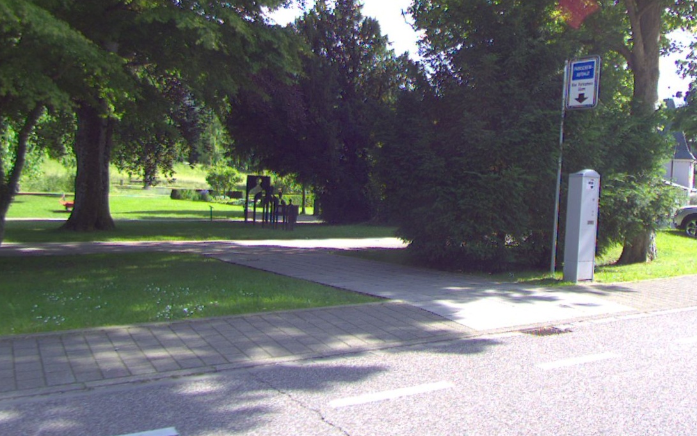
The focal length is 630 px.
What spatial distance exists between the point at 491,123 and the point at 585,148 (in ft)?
5.49

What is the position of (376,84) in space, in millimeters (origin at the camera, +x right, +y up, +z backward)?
(1564, 7343, -35880)

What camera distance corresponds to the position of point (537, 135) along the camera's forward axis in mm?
10381

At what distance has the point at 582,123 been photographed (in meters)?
10.8

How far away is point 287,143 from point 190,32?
23.9 m

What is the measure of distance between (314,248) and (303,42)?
6142 millimetres

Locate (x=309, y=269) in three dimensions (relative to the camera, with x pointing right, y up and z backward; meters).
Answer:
(-0.67, -0.84, -10.83)

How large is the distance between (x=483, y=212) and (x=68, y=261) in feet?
25.3

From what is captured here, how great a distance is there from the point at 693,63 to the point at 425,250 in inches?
2672

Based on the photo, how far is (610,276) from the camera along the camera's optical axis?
414 inches

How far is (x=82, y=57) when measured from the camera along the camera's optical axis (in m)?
7.82

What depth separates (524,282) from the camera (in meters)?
9.51

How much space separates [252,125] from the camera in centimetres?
3267

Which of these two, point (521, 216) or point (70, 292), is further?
point (521, 216)

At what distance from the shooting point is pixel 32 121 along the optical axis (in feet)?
33.5

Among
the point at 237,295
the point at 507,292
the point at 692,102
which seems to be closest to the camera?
the point at 237,295

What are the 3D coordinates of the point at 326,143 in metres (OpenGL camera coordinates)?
(-1.08, 3.52, -30.51)

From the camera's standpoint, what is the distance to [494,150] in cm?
1075

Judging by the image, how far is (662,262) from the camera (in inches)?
504

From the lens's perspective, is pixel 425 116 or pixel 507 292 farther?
pixel 425 116

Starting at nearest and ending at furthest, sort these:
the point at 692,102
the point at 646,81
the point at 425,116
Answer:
the point at 425,116
the point at 646,81
the point at 692,102

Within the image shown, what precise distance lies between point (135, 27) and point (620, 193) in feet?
28.2
